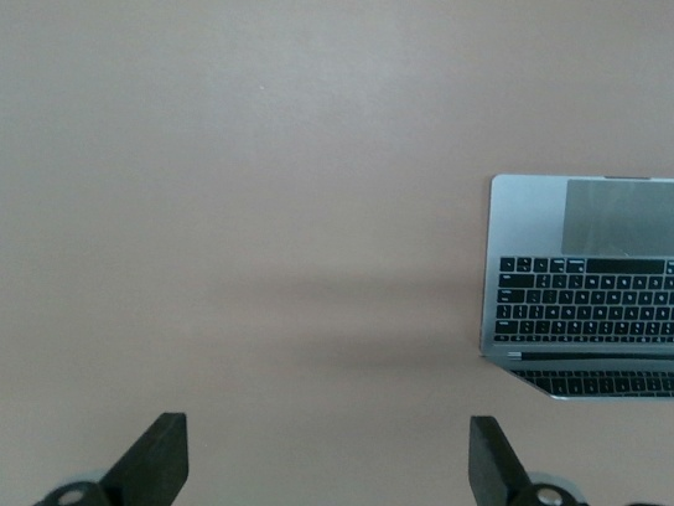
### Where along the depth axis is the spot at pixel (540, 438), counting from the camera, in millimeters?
575 mm.

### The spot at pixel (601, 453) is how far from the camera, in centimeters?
57.7 cm.

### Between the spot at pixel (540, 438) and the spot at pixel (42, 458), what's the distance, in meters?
0.600 m.

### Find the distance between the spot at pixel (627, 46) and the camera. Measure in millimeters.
489 mm.

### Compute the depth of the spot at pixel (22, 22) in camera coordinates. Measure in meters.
0.498 m.

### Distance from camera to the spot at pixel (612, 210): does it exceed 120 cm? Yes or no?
No.

